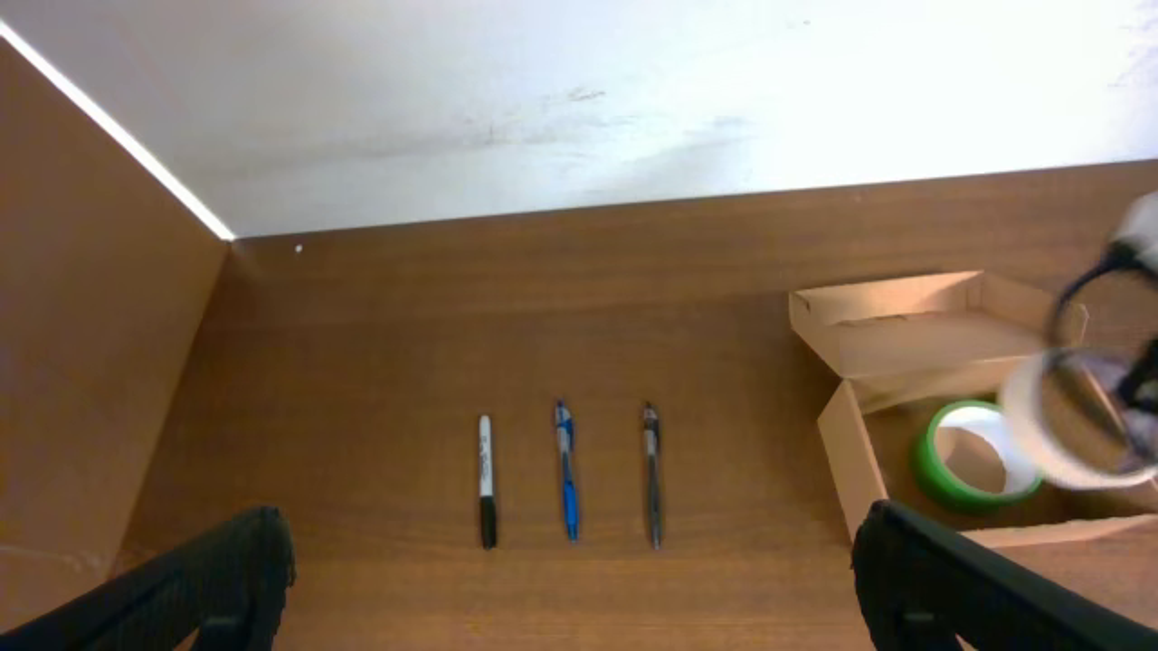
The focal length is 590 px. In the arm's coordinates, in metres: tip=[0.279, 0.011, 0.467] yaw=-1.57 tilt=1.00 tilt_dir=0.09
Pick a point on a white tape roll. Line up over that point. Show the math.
White tape roll: pixel (1063, 469)
Where the gripper would land: (647, 648)
Error right in the image ≈ 0.285 m
Error up in the image ≈ 0.100 m
Image right, in the arm's axes = (cos(yaw), sin(yaw)) = (cos(-1.57), sin(-1.57)) = (0.001, -1.000)
Image up, in the arm's axes = (-sin(yaw), cos(yaw)) = (1.000, 0.001)
Move = error right * image right + error up * image up = 0.285 * (0.001, -1.000) + 0.100 * (1.000, 0.001) = (0.100, -0.285) m
New position = tip + move = (0.279, 0.011) + (0.100, -0.285) = (0.379, -0.274) m
Length of the move = sqrt(0.100^2 + (-0.285)^2) = 0.302 m
Lined up before the move (within 0.02 m)? 0.302 >= 0.02, so no
